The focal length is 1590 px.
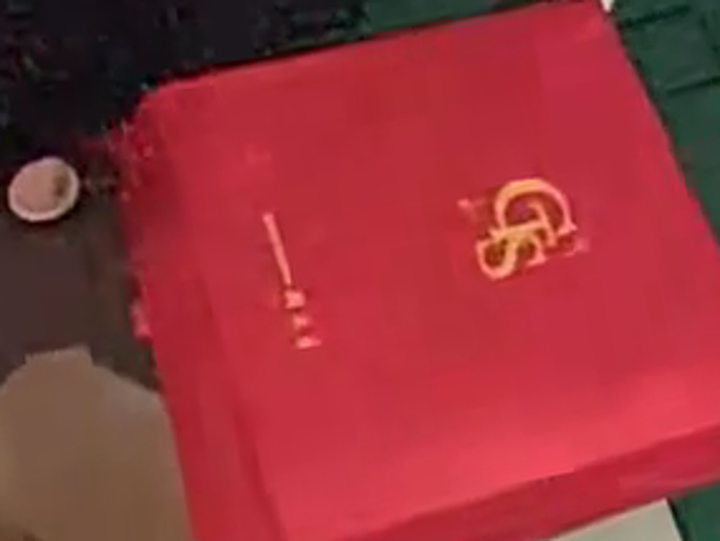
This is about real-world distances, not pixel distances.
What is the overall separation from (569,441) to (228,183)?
4.62 inches

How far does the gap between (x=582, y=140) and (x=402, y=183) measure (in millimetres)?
53

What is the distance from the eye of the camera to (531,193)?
1.452ft

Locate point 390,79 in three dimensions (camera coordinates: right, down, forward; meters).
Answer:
(0.009, -0.054, 0.452)

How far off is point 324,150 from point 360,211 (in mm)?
20

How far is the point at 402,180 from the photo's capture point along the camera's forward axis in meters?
0.444

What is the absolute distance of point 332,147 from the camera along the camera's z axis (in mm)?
446

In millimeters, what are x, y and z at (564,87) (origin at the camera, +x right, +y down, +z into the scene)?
(59, -53, 454)

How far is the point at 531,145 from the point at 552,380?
68mm

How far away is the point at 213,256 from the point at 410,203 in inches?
2.21

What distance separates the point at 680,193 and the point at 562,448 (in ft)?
0.266

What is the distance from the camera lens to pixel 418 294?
1.431 ft

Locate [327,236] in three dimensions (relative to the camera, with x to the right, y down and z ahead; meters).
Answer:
(-0.009, -0.010, 0.441)

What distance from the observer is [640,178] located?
1.463ft

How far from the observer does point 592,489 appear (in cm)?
43.1

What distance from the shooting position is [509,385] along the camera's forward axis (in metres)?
0.428

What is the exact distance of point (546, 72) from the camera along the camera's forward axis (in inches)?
17.94

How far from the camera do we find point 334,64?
45.3 centimetres
